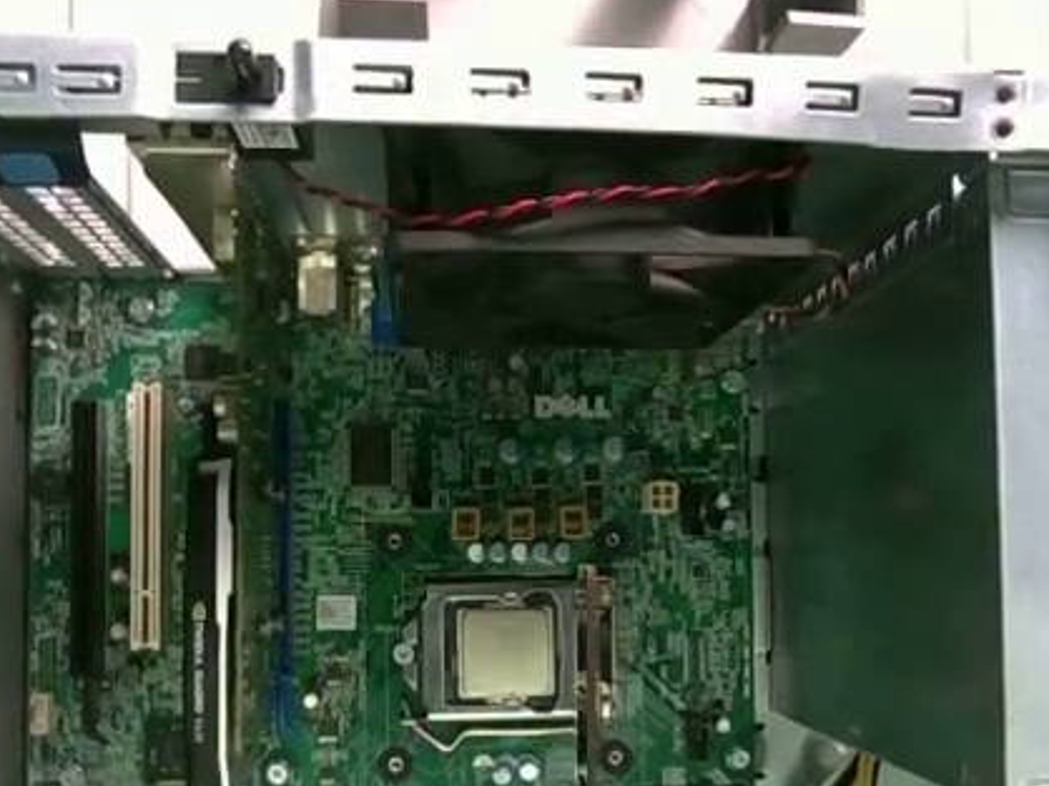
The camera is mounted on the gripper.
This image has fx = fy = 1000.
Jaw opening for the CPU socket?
5.6cm.

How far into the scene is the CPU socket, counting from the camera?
33.6cm.

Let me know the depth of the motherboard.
33.8cm.

